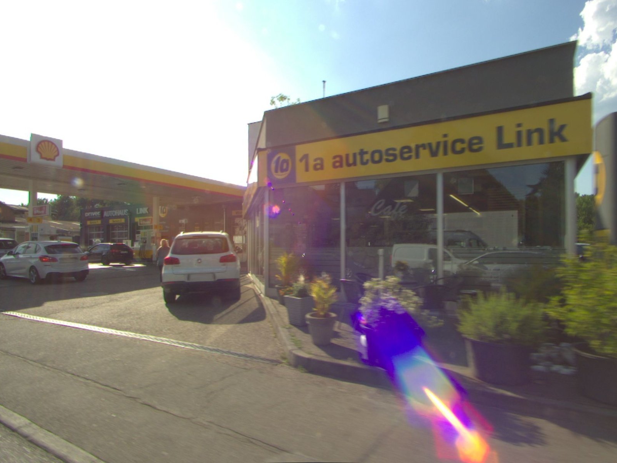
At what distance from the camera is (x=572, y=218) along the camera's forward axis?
5.94m

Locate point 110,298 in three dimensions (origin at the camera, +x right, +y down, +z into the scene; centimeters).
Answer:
(-519, 170, 993)

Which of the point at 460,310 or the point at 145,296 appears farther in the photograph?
the point at 145,296

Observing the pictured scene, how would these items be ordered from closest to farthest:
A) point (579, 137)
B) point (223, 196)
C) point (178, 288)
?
point (579, 137) < point (178, 288) < point (223, 196)

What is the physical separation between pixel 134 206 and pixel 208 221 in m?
9.62

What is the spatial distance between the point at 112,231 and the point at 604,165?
4120 centimetres

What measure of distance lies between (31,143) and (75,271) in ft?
19.0

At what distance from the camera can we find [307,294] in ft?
19.5

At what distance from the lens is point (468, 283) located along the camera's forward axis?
6.51 m

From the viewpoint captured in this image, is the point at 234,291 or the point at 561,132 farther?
the point at 234,291

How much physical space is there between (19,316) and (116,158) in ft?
42.8

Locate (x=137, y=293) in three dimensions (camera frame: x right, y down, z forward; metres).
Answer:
(-4.88, 1.71, 10.80)

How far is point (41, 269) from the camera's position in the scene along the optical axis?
45.3 feet

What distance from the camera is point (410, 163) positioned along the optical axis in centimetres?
689

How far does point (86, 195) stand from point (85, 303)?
68.0ft

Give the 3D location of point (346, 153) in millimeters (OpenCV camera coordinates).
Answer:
(751, -1477, 7534)

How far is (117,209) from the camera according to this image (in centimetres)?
3697

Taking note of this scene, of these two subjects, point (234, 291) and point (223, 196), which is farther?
point (223, 196)

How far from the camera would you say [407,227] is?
2043 cm

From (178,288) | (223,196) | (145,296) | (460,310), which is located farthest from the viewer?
(223,196)

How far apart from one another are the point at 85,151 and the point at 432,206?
623 inches

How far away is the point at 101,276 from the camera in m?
16.8

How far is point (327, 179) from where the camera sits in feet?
25.6
